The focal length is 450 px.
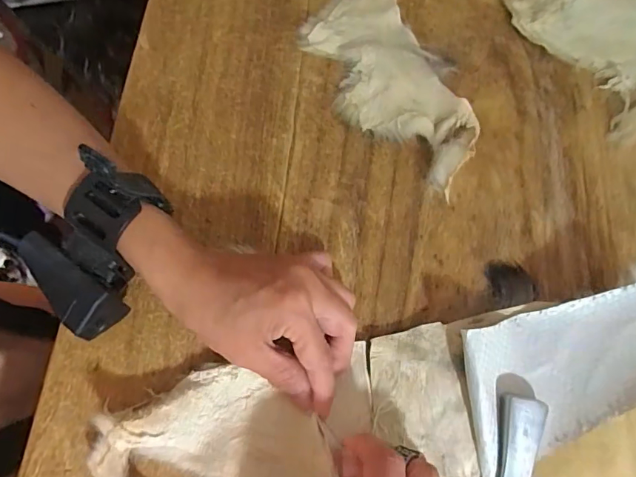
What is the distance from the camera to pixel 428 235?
0.322 meters

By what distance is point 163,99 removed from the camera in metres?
0.338

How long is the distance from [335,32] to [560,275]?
0.829 ft

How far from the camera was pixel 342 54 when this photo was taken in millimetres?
361

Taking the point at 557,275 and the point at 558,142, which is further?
the point at 558,142

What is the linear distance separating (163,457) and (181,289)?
0.098 m

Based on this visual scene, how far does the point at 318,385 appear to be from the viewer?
0.253 metres

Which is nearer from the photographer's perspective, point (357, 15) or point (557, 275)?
point (557, 275)

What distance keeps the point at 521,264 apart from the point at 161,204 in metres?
0.247

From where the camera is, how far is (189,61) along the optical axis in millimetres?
351

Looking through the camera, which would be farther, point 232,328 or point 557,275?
point 557,275

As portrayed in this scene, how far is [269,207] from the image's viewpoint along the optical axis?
32.0 cm

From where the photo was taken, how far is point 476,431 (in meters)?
0.265

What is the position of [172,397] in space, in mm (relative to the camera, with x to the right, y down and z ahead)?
(-84, 92, 257)

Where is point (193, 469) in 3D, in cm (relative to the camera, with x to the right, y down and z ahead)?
(-7.1, 13.1, 25.2)

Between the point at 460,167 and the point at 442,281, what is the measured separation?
0.088 meters

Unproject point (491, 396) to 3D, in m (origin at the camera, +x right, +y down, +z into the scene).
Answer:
(0.102, 0.094, 0.266)

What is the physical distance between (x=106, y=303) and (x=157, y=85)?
0.584ft

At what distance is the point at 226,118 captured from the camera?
1.108ft

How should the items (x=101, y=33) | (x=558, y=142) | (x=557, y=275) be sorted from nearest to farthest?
(x=557, y=275) < (x=558, y=142) < (x=101, y=33)

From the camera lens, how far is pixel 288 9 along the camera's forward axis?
1.245 ft

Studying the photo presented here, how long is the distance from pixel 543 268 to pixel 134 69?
0.337 m

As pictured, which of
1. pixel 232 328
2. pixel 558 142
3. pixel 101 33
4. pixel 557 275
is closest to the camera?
pixel 232 328
